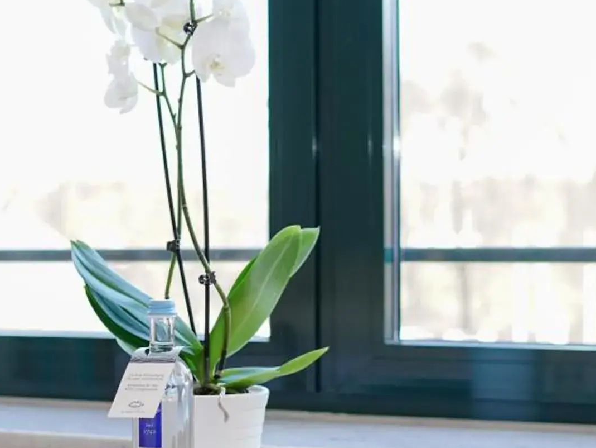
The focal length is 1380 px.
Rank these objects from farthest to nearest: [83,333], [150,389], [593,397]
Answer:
[83,333] → [593,397] → [150,389]

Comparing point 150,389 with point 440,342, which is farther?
point 440,342

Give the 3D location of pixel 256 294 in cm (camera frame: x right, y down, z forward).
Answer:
(-5, 8, 164)

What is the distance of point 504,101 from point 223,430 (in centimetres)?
88

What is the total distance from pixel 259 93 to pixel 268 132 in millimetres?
72

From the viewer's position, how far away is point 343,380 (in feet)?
7.25

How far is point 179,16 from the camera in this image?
59.7 inches

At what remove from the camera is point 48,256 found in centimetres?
248

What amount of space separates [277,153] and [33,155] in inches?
20.0

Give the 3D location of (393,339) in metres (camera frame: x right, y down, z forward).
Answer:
(0.15, 0.18, 2.20)

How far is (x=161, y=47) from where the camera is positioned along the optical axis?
5.02 feet

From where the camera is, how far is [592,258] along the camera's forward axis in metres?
2.11

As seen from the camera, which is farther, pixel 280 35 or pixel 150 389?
pixel 280 35

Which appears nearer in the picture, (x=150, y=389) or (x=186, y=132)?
(x=150, y=389)

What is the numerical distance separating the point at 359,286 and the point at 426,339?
0.13 metres

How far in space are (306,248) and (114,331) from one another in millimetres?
257

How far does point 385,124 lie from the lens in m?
2.20

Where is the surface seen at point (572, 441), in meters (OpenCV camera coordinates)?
(0.39, 0.31, 1.98)

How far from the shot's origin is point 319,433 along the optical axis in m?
2.06

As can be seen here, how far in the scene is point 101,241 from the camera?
2.42 metres

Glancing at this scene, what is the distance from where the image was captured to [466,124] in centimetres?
219

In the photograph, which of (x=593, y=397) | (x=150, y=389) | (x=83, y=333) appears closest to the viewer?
(x=150, y=389)

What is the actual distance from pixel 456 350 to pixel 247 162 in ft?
1.54
